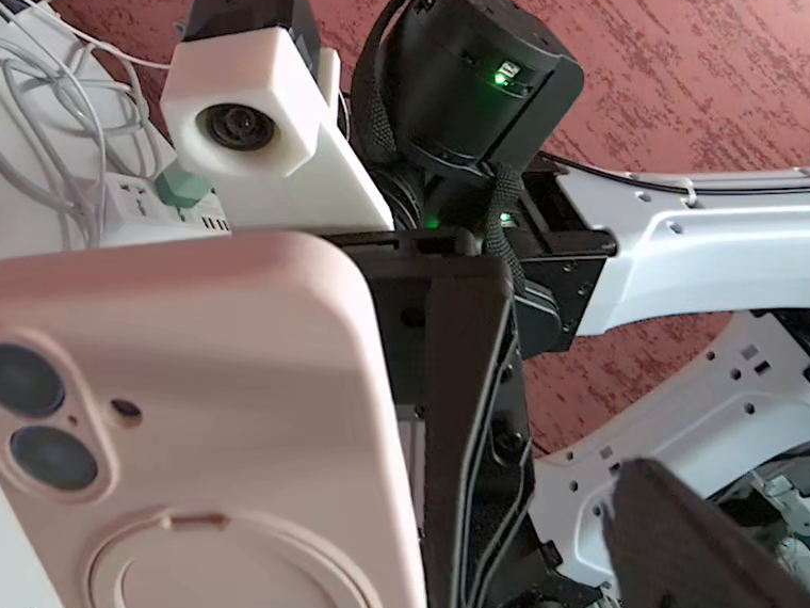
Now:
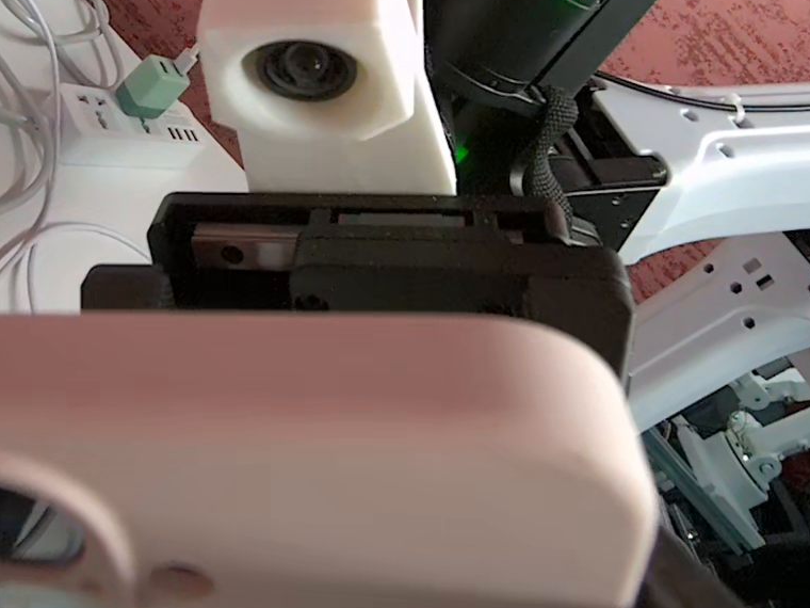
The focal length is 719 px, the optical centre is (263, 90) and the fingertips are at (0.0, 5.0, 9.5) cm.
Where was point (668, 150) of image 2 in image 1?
[619, 226]
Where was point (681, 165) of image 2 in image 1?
[631, 239]
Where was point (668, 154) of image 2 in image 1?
[619, 229]
